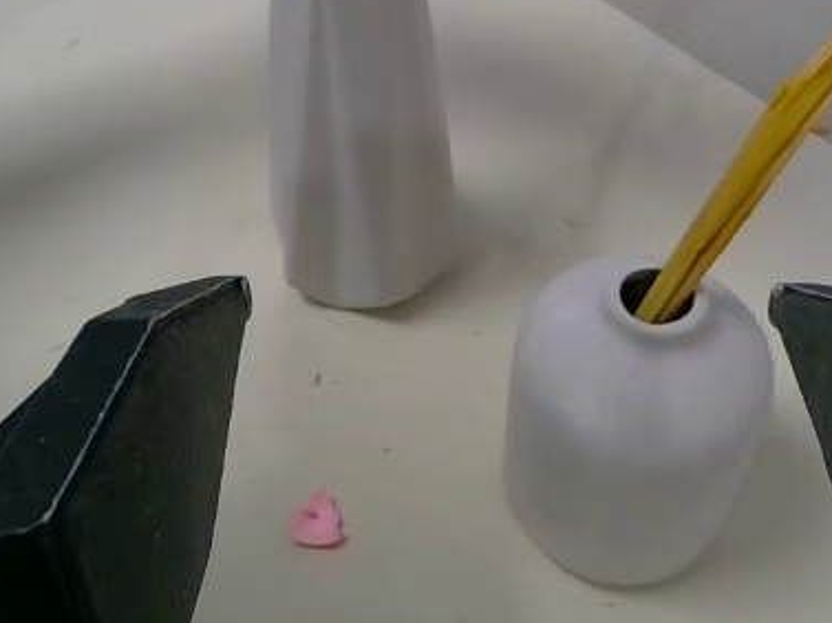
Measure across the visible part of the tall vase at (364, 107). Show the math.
Real span ≈ 5.7 cm
Edge pixels: (273, 109), (443, 106)
Span in pixels = sqrt((443 - 273)^2 + (109 - 106)^2) = 170 px
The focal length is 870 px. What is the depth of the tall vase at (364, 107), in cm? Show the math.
Depth = focal length * real span / span in pixels = 870 * 5.7 / 170 = 29.2 cm
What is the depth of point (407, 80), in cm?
28.2
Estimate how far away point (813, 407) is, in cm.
9.5
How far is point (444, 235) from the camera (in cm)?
32.9
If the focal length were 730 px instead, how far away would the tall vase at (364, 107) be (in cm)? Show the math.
Depth = focal length * real span / span in pixels = 730 * 5.7 / 170 = 24.5 cm
